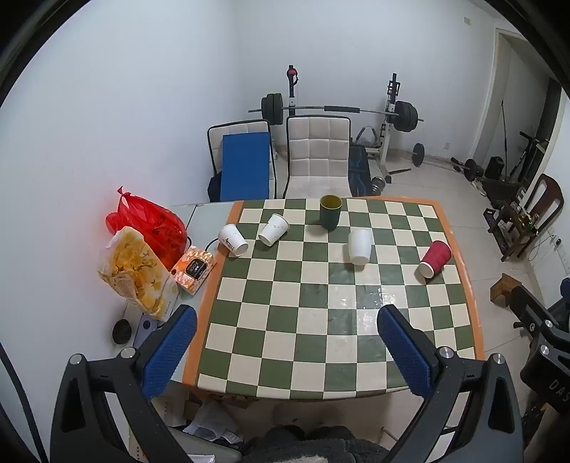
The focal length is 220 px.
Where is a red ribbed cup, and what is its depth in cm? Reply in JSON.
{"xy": [434, 259], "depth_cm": 55.6}
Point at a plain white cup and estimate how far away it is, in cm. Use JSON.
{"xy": [359, 246], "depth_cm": 61.3}
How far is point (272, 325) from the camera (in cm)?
54.9
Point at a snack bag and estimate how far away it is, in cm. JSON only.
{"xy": [137, 274], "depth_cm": 44.0}
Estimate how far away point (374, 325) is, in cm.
52.4
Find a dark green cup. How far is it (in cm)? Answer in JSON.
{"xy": [331, 213], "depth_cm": 67.4}
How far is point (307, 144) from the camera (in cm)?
128.4
